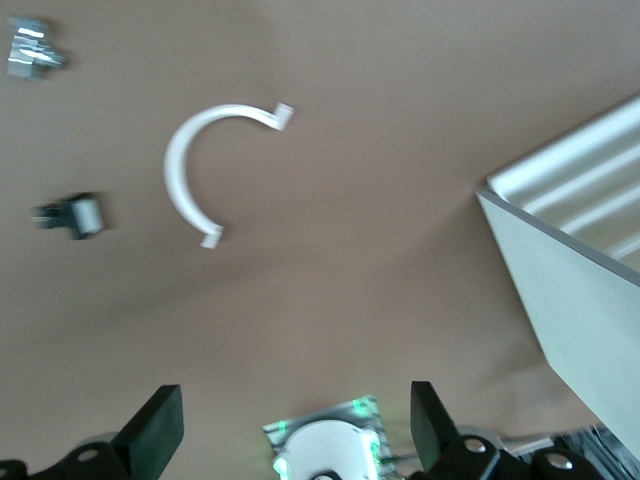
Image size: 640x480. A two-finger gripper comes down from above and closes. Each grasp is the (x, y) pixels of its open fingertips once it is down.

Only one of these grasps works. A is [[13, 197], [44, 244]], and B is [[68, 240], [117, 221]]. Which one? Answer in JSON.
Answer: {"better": "B", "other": "misses"}

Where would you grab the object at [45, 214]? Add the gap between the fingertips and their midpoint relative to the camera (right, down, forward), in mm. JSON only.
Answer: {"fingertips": [[32, 212], [106, 220]], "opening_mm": 82, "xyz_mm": [-308, -34, 467]}

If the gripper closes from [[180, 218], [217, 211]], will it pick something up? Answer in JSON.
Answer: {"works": true}

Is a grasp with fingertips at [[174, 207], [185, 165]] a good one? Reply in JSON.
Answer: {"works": false, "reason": "slips"}

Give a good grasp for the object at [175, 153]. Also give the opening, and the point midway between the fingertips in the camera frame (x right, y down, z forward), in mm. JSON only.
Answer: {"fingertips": [[171, 202], [198, 194]], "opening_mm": 36, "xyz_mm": [-170, -56, 477]}

